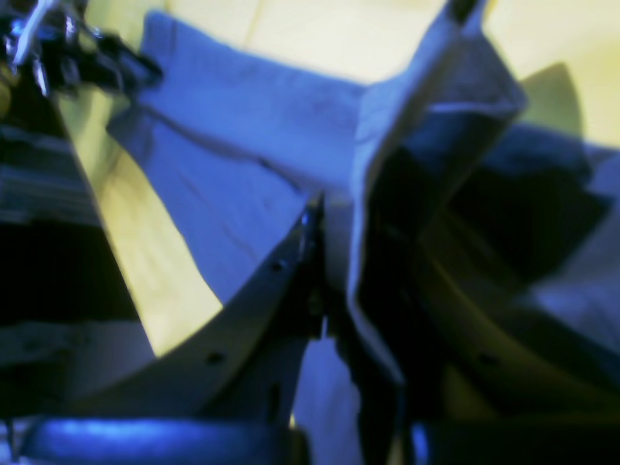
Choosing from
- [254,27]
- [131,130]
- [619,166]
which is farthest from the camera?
[131,130]

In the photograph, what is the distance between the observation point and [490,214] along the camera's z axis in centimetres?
16.4

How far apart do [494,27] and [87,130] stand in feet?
2.029

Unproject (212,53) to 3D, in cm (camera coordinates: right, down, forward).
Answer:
(-9.9, -18.4, 37.6)

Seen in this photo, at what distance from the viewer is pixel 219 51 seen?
0.368 meters

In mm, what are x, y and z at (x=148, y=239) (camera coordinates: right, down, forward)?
(-179, 8, 419)

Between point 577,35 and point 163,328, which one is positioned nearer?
point 577,35

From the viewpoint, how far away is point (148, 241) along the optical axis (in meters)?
0.419

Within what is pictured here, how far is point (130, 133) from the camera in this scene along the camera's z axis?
48.6cm

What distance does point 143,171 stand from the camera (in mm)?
444

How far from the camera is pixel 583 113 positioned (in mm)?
151

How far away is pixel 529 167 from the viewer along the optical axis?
6.05 inches

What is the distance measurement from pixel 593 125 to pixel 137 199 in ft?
1.476

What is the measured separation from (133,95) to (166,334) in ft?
1.032

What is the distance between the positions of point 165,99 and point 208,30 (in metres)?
0.091

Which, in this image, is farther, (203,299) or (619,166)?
(203,299)

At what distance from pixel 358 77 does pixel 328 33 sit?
0.053m

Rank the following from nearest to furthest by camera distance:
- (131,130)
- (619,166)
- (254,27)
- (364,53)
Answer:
(619,166)
(364,53)
(254,27)
(131,130)

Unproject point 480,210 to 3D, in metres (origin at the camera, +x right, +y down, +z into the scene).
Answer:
(0.084, -0.011, 0.167)

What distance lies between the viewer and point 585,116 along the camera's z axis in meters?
0.150

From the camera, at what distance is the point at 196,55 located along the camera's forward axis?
0.396 m

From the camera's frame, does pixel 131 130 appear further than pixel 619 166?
Yes

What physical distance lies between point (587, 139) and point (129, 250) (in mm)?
459
